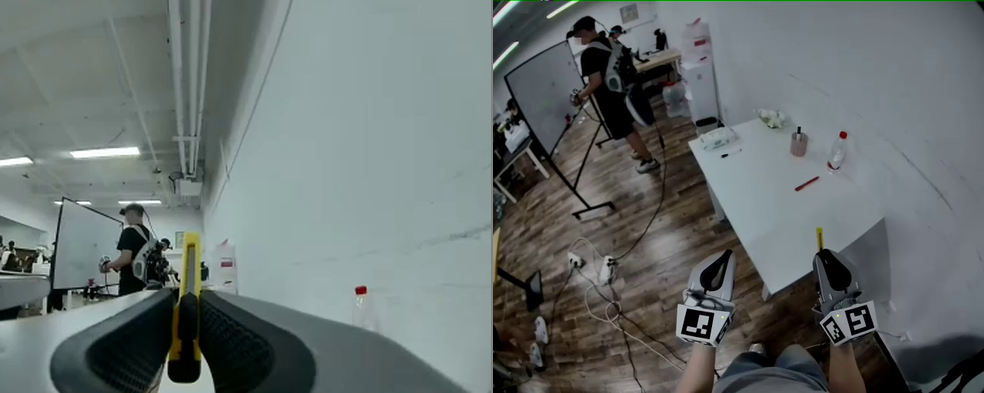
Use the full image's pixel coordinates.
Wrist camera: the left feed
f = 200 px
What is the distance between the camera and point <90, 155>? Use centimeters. 239.6
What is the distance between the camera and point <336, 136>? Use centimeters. 68.9
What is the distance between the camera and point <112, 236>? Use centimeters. 210.0
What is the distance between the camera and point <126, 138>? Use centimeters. 319.1
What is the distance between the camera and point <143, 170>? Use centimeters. 425.2
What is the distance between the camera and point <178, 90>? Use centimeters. 173.2
